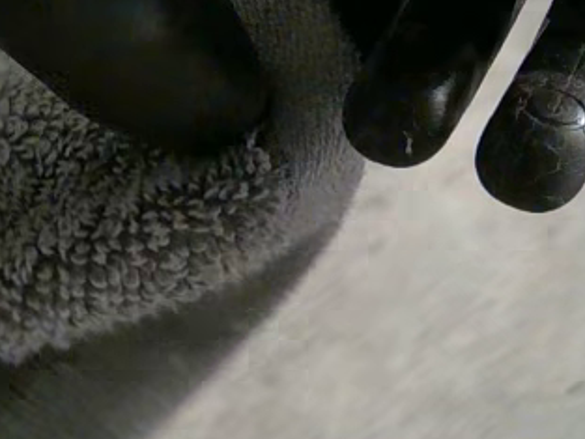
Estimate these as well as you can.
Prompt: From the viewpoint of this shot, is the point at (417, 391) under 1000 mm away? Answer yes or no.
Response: yes

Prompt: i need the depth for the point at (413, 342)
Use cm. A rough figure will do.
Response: 64 cm.

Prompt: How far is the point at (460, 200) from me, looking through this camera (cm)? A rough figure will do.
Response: The depth is 71 cm.

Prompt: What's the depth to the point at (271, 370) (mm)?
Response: It's 586 mm away.

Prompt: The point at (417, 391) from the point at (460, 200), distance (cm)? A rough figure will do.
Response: That's roughly 19 cm.

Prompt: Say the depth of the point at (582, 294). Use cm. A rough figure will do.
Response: The point at (582, 294) sits about 72 cm away.

